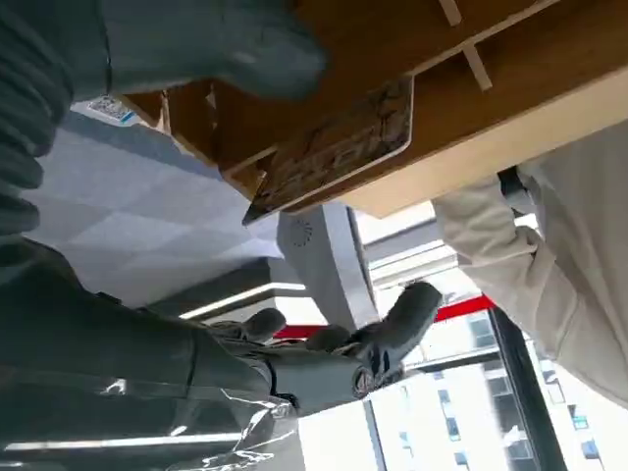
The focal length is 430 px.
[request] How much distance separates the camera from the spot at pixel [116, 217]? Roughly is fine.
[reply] ~7 ft.
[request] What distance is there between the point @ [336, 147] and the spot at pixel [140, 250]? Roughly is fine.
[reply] ~8 ft.
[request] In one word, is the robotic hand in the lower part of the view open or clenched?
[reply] Open
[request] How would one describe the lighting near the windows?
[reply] The light from the windows is very bright and partly overexposed.
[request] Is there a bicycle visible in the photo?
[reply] No, there is not.
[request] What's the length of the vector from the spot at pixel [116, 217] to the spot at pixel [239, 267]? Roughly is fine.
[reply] ~4 ft.
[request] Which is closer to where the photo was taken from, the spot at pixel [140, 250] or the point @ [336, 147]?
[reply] The point @ [336, 147].
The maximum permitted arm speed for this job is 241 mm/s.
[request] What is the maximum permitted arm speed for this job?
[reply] 241 mm/s
